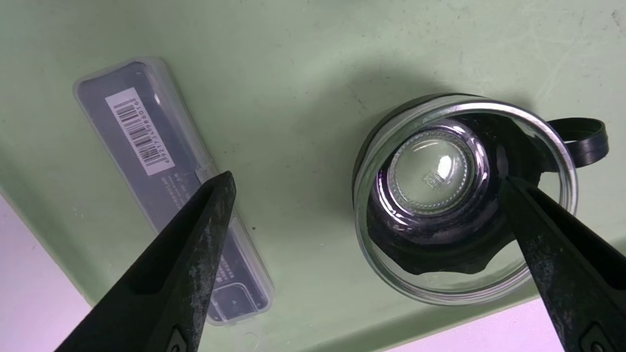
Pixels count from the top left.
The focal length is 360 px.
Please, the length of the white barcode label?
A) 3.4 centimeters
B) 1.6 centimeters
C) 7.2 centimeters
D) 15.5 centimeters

A) 3.4 centimeters

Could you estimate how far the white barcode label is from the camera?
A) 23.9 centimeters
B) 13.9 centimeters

B) 13.9 centimeters

